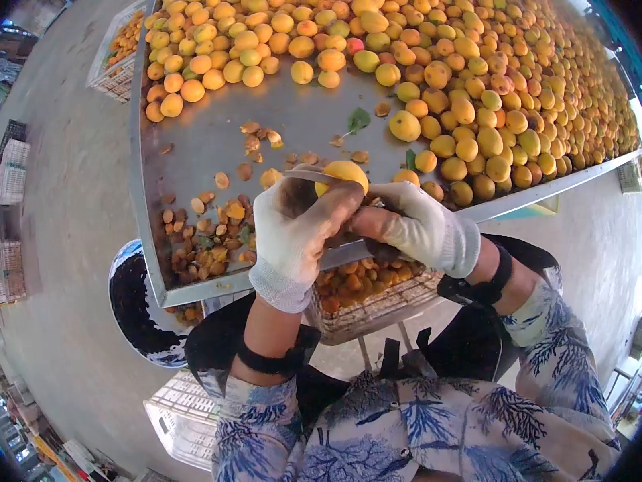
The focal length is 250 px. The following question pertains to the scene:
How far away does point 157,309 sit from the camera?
59.8cm

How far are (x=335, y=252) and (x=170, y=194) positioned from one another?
0.971 feet

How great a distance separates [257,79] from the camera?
33.8cm

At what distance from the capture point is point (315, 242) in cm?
18.1

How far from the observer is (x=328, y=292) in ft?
2.280

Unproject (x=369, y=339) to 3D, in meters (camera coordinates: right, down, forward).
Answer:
(0.159, 0.320, 0.744)

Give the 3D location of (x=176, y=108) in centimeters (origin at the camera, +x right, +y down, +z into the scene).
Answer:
(-25.9, -24.0, 34.1)

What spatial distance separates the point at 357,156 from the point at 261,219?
0.200 m

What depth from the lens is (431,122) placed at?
0.333 meters

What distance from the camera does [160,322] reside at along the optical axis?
1.913ft

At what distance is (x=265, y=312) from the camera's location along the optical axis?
0.768 feet

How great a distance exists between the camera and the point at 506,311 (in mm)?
219

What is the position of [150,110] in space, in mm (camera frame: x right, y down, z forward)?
(-326, -251, 337)

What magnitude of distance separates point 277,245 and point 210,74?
36.9 centimetres

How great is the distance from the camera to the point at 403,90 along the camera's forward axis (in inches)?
13.01

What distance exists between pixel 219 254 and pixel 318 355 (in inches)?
25.81
